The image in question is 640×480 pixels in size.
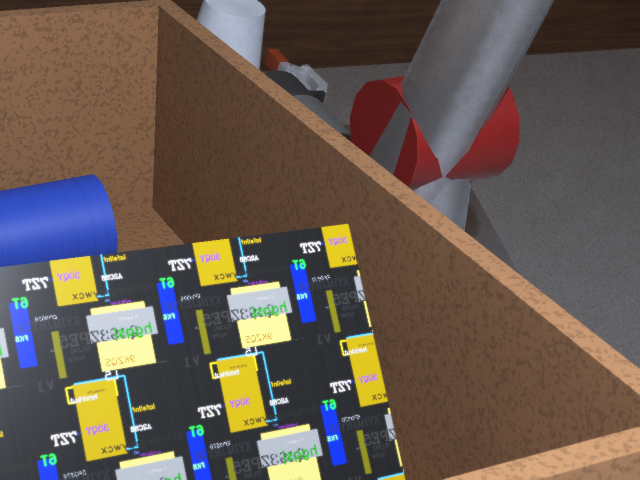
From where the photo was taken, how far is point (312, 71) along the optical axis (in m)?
1.17

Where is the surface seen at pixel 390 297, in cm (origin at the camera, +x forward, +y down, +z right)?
(77.3, 3.2, 4.0)

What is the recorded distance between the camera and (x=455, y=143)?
891 millimetres

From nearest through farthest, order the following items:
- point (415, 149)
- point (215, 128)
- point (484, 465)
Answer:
point (484, 465) → point (415, 149) → point (215, 128)

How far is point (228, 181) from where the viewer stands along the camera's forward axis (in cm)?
95.1

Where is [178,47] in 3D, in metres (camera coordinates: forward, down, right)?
(0.996, -0.140, -0.103)

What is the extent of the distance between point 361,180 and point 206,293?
0.20 m

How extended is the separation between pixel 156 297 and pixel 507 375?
0.19 metres

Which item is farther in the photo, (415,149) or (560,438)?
(415,149)

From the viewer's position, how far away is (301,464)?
605mm

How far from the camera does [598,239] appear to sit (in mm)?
3141

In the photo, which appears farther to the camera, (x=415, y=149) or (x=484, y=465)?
(x=415, y=149)

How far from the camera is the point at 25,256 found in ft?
3.00

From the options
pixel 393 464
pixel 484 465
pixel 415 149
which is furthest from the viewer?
pixel 415 149

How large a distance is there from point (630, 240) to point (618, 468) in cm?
266.6

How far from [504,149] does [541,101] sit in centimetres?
304.7

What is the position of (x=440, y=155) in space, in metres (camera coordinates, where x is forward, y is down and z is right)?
(0.896, -0.055, 0.079)

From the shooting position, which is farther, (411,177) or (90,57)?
(90,57)

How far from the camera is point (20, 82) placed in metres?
0.99

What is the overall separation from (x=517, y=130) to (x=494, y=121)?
22mm

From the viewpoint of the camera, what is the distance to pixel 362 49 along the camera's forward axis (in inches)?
158.84

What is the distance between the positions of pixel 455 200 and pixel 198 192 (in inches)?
7.61

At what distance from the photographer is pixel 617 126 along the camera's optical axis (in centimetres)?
378.9
